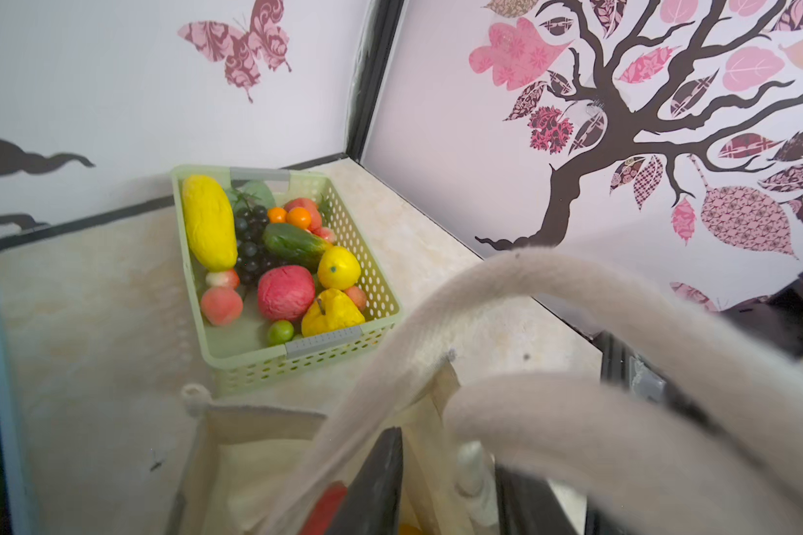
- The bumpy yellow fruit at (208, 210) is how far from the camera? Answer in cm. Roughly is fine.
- 39 cm.
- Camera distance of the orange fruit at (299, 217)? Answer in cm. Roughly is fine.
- 48 cm.
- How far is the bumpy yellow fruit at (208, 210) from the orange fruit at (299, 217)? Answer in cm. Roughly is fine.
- 12 cm.
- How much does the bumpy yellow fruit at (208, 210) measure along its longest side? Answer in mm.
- 117 mm.
